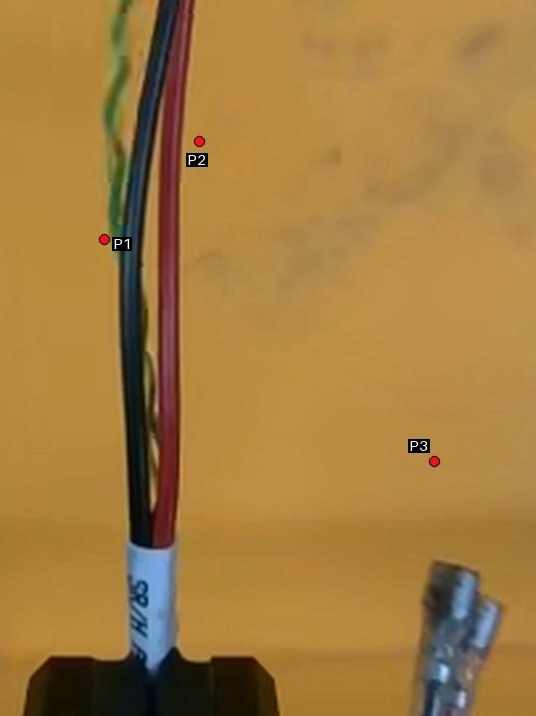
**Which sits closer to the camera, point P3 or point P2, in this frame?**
point P2

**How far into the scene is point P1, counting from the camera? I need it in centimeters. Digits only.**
22.5

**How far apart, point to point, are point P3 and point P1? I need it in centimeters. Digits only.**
9.5

